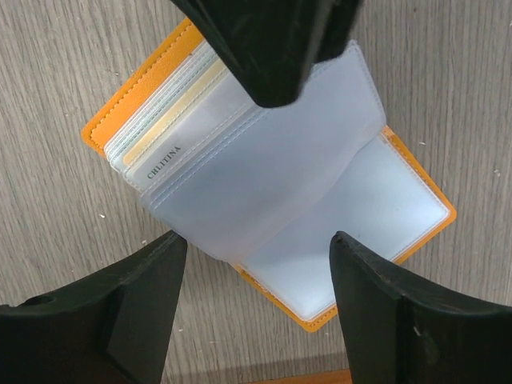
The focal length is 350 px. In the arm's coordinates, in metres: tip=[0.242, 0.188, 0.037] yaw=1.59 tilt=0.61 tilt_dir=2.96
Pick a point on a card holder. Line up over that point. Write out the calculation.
Card holder: at (260, 179)
Spot straight below the gripper: (255, 237)
Gap right in the image: about 0.002 m
Gap up in the image: about 0.027 m
Image right, in the arm's axes = (cos(yaw), sin(yaw)) = (cos(1.59), sin(1.59)) = (-0.019, 1.000)
Image up, in the arm's axes = (-sin(yaw), cos(yaw)) = (-1.000, -0.019)
Move = gap right * image right + gap up * image up = 0.002 * (-0.019, 1.000) + 0.027 * (-1.000, -0.019) = (-0.027, 0.001) m
Goal = tip + move = (0.242, 0.188) + (-0.027, 0.001) = (0.215, 0.189) m
Length of the move = sqrt((-0.027)^2 + 0.001^2) = 0.027 m
Already lined up (within 0.02 m)? 0.027 >= 0.02, so no
